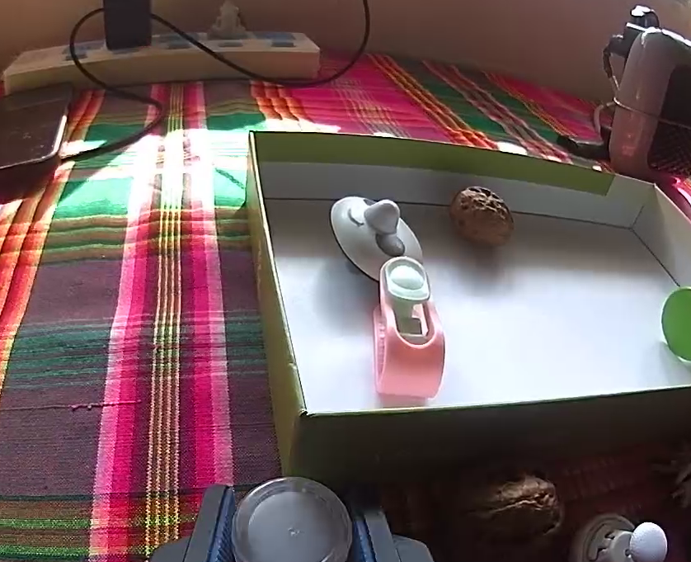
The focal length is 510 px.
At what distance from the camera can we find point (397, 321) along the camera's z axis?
15.2 cm

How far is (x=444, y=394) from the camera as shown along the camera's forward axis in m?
0.160

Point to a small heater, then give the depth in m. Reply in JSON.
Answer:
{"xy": [664, 106], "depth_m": 0.324}

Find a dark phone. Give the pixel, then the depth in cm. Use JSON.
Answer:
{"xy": [8, 144], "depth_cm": 23.5}

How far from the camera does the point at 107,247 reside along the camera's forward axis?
0.633ft

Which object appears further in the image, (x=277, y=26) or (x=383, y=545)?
(x=277, y=26)

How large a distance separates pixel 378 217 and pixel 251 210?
5.0 cm

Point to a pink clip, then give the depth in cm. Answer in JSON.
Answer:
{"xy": [408, 337], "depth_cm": 14.8}

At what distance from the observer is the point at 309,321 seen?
0.174 m

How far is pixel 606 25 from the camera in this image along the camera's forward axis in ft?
1.757

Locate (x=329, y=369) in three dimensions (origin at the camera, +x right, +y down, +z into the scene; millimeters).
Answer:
(-5, 28, 159)

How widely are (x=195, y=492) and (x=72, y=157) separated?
20.9 centimetres

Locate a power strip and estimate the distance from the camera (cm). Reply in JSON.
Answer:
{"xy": [165, 53], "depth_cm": 35.0}

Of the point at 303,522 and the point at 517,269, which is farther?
the point at 517,269

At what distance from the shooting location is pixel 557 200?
265mm

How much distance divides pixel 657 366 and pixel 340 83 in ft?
1.042

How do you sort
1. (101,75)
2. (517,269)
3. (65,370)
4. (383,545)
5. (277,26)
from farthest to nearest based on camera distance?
(277,26), (101,75), (517,269), (65,370), (383,545)

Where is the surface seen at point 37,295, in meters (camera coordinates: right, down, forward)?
(-0.115, 0.002, 0.167)

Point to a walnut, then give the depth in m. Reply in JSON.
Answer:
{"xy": [482, 214], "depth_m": 0.215}

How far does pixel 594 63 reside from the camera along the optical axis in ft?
1.861

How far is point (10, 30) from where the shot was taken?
1.248ft

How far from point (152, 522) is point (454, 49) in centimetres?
56.0

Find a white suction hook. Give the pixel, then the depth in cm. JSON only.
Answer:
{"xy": [371, 226], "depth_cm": 18.7}
